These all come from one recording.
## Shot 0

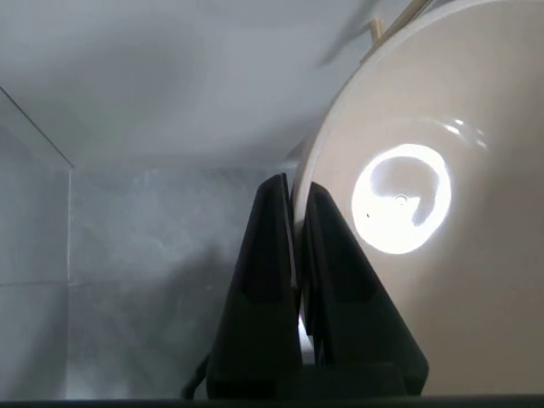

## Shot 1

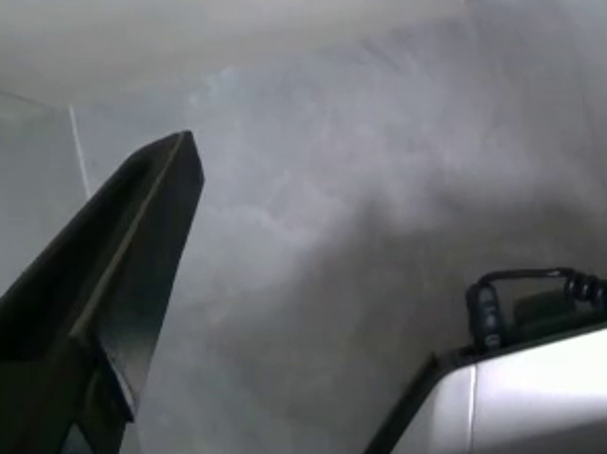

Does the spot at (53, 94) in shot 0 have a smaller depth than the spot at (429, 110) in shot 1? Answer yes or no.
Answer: yes
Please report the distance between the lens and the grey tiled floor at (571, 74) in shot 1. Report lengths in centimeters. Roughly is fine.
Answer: about 68 cm
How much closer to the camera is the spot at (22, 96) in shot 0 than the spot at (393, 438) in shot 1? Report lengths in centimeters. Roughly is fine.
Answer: 8 cm
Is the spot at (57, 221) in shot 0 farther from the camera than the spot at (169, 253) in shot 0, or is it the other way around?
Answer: the spot at (169, 253) in shot 0
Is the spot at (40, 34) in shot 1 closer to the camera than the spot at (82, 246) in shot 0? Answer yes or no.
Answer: yes
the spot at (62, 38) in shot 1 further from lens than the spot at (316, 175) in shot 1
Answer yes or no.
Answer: no
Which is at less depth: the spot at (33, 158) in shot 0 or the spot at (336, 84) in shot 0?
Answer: the spot at (336, 84) in shot 0
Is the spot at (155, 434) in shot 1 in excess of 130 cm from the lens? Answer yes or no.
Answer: no
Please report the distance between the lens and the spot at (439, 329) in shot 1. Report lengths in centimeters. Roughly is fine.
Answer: about 70 cm
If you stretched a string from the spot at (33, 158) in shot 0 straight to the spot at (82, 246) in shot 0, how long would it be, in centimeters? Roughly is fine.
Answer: about 24 cm
